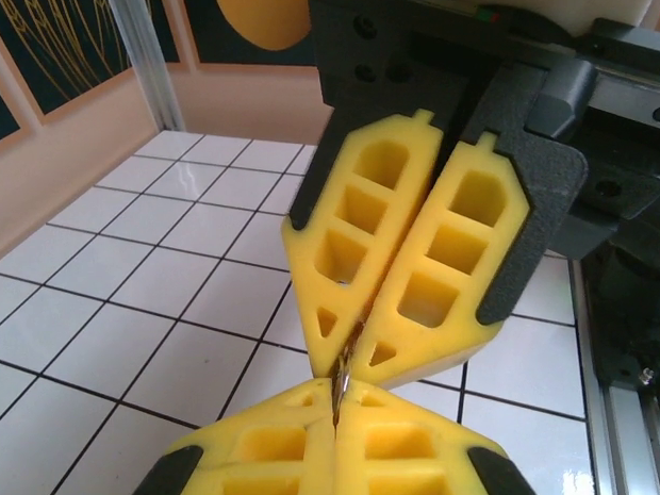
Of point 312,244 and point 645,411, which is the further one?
point 645,411

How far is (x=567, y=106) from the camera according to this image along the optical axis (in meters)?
0.089

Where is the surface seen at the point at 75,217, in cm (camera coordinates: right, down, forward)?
(-37.7, -4.4, 61.3)

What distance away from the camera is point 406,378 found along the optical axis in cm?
9.8

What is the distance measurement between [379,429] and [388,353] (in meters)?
0.024

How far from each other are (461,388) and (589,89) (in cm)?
33.2

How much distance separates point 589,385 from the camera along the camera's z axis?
0.370 metres

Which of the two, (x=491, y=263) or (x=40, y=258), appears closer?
(x=491, y=263)

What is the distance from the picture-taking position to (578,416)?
35.1 cm

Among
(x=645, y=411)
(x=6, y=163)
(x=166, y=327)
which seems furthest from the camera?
(x=6, y=163)

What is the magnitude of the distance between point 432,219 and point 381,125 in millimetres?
26

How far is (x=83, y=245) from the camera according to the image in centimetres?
56.5

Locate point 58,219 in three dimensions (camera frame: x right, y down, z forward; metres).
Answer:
(-0.403, -0.041, 0.614)

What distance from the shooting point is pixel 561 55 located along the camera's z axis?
3.60 inches

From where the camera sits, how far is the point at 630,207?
0.380ft

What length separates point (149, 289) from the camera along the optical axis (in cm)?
49.4

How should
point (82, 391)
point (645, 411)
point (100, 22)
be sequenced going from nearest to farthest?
point (645, 411) < point (82, 391) < point (100, 22)

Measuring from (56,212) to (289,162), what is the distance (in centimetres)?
36.7

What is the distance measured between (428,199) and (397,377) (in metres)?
0.040

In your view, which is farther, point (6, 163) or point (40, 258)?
point (6, 163)

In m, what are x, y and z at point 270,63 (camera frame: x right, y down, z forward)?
(-0.102, -0.318, 0.724)

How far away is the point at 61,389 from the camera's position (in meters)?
0.402

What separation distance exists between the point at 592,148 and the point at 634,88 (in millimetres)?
18
